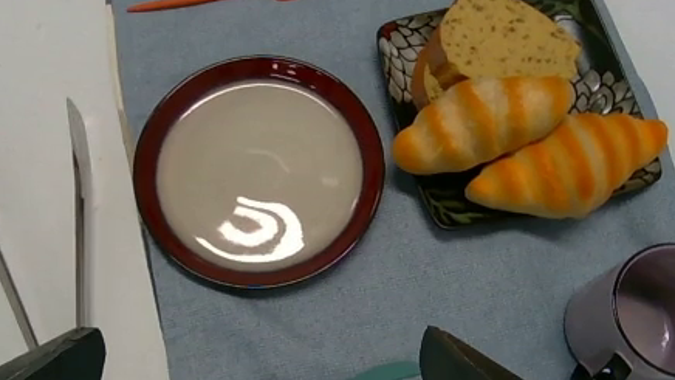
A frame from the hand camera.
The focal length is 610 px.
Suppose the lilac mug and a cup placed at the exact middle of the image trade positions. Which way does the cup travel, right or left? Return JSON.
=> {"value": "right"}
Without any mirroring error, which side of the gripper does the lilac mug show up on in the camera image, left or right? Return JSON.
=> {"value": "right"}
